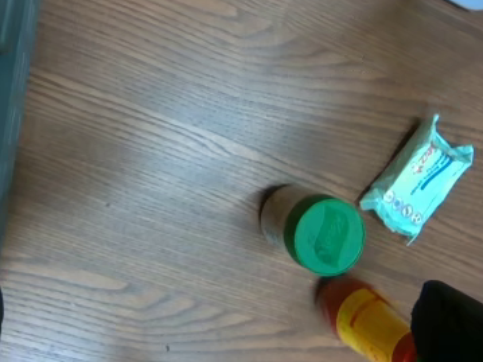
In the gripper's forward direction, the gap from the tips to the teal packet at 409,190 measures 307 mm.
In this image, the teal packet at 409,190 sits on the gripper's right.
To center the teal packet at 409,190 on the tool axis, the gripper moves 209 mm right and 164 mm down.
